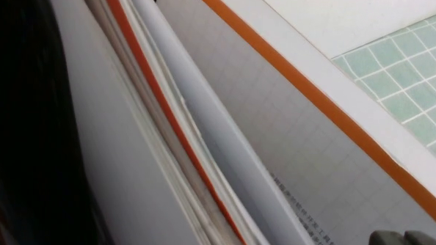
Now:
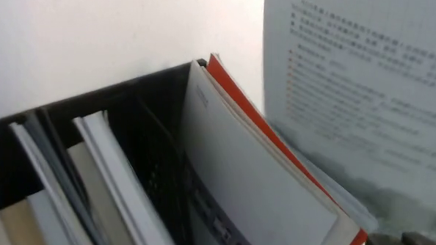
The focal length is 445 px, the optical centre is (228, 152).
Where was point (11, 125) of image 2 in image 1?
out of view
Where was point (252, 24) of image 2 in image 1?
out of view
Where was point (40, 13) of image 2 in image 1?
out of view
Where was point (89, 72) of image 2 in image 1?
out of view
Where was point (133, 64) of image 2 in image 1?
out of view
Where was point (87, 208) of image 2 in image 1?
out of view
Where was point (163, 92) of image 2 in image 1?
out of view
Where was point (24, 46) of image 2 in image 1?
out of view
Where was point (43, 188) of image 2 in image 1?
out of view
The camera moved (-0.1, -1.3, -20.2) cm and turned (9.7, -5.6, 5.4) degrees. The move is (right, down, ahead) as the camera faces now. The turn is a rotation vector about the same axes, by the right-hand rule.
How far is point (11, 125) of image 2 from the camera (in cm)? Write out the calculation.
Match in image 1: out of view, so can't triangulate
Estimated depth ≈ 37.2 cm
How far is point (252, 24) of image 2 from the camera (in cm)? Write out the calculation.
Match in image 1: out of view, so can't triangulate
Estimated depth ≈ 52.4 cm
